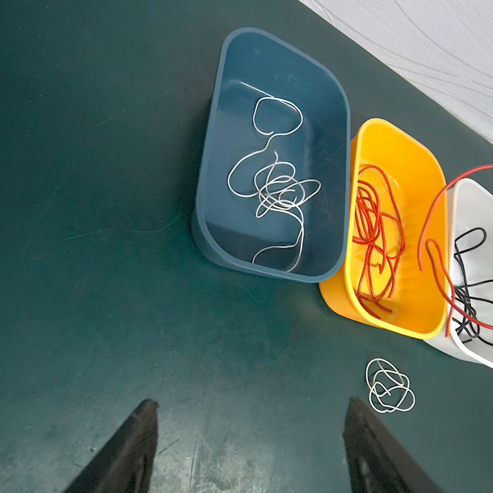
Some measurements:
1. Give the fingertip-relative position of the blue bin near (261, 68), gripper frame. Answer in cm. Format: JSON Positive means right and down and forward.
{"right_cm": 1.3, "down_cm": -11.5, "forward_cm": 33.3}
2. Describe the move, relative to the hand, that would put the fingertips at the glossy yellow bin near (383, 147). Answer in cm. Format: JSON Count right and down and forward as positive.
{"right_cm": 18.4, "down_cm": -2.8, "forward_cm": 35.8}
